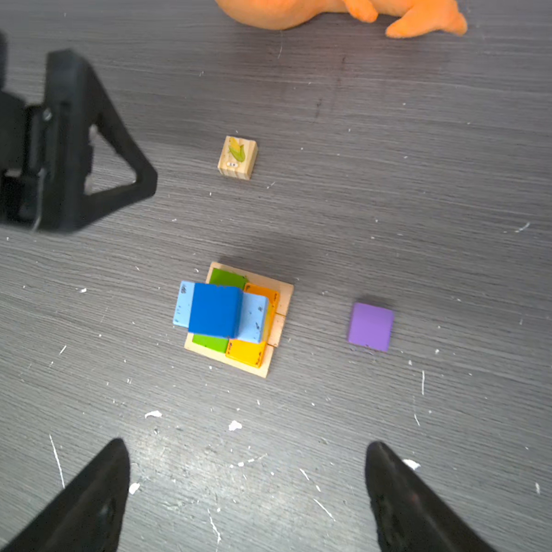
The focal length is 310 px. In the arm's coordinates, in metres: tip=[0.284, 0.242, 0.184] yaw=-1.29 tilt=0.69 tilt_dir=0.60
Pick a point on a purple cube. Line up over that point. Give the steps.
Purple cube: at (371, 327)
Where the gripper would land: (296, 382)
Gap right in the picture ≈ 0.059 m
Gap up in the picture ≈ 0.040 m
Picture right, in the arm's axes = (cos(yaw), sin(yaw)) = (cos(-1.29), sin(-1.29)) = (0.277, -0.961)
Picture up, in the arm's axes = (-sin(yaw), cos(yaw)) = (0.961, 0.277)
Move = gap right × picture right + gap up × picture up = 0.059 × (0.277, -0.961) + 0.040 × (0.961, 0.277) = (0.055, -0.046) m
New position = tip + move = (0.284, 0.242) + (0.055, -0.046) = (0.339, 0.196) m
Distance to move = √(0.055² + (-0.046)²) = 0.072 m
Already lined up (within 0.02 m)? 0.072 ≥ 0.02, so no
